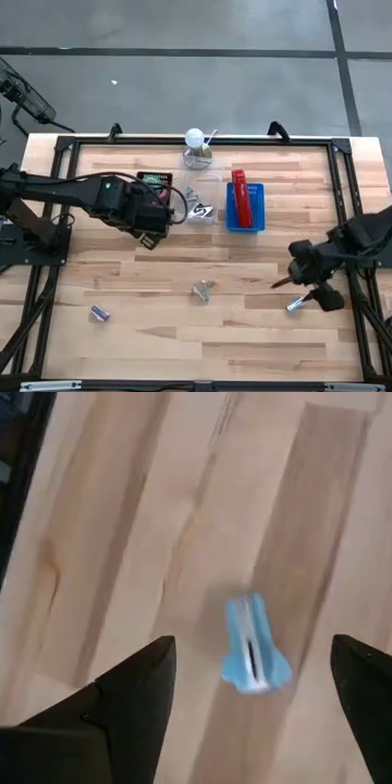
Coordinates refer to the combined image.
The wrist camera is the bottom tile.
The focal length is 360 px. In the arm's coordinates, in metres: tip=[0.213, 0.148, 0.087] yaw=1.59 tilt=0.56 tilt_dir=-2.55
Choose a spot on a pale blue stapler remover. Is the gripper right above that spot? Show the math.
Pale blue stapler remover: pixel (252, 648)
Spot straight below the gripper: (301, 636)
Gap right in the picture ≈ -0.025 m
Gap up in the picture ≈ -0.007 m
Picture right, in the arm's axes = (cos(yaw), sin(yaw)) = (cos(1.59), sin(1.59)) = (-0.019, 1.000)
Picture up, in the arm's axes = (-sin(yaw), cos(yaw)) = (-1.000, -0.019)
Move = gap right * picture right + gap up * picture up = -0.025 * (-0.019, 1.000) + (-0.007) * (-1.000, -0.019) = (0.007, -0.025) m
Target = tip + move = (0.213, 0.148) + (0.007, -0.025) = (0.220, 0.123) m
Distance to move = sqrt(0.007^2 + (-0.025)^2) = 0.026 m
Lined up (within 0.02 m)? 0.026 >= 0.02, so no
